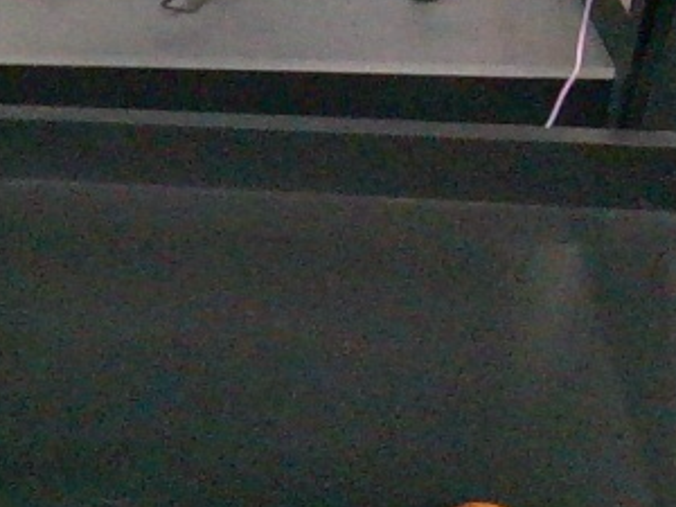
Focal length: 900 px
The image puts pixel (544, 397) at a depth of 26 inches.
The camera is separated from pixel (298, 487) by 22 inches.
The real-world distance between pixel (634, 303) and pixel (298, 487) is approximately 13 inches.
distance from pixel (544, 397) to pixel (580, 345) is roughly 3 inches
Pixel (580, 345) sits 28 inches from the camera.
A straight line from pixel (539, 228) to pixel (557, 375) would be 7 inches long.
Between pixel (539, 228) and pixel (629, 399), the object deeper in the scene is pixel (539, 228).
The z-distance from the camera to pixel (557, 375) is 26 inches.
